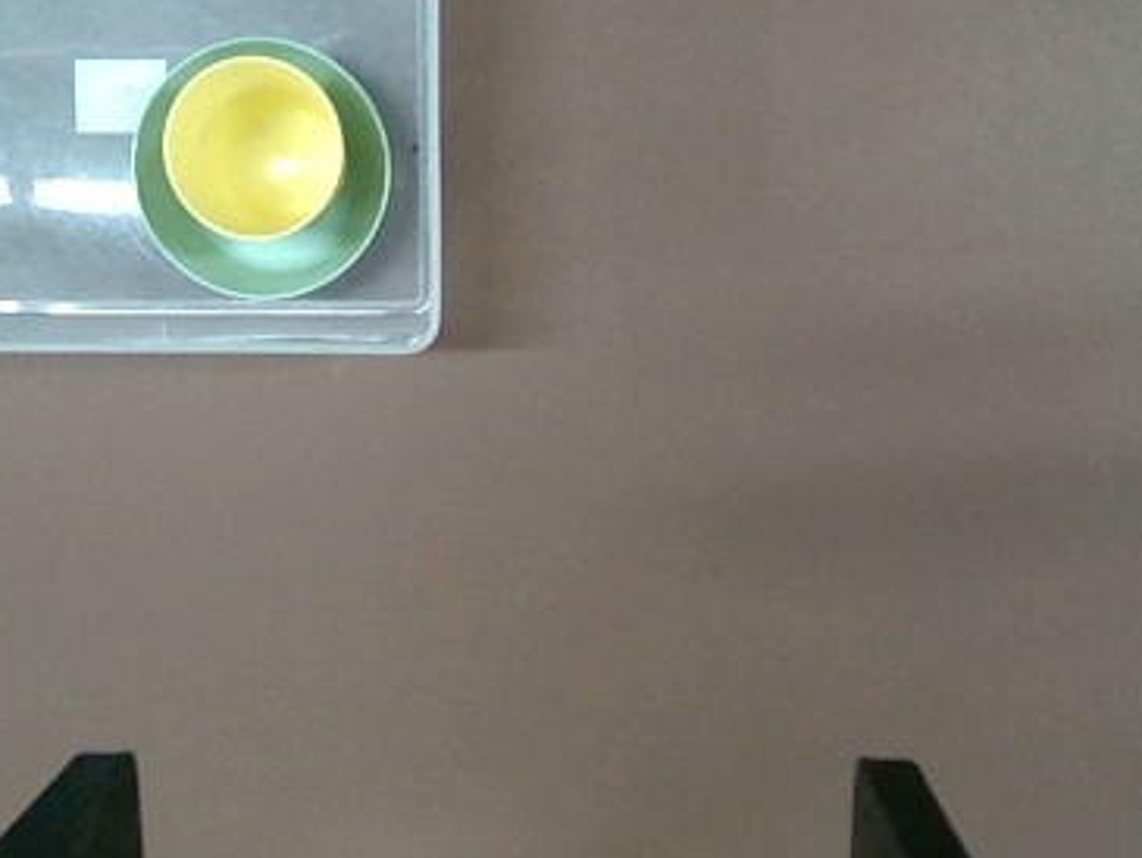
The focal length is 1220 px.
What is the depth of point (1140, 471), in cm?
63.3
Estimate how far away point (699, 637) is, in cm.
63.5
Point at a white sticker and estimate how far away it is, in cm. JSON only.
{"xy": [114, 86], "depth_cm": 59.7}
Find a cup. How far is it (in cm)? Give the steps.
Position in the image: (254, 142)
Edge pixels: (189, 82), (317, 211)
Apparent size = √((317 − 189)² + (211 − 82)²) = 182 px
Actual size ≈ 7.9 cm
Distance from the camera = focal length × actual size / apparent size = 1220 × 7.9 / 182 = 53.0 cm
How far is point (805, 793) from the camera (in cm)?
64.7
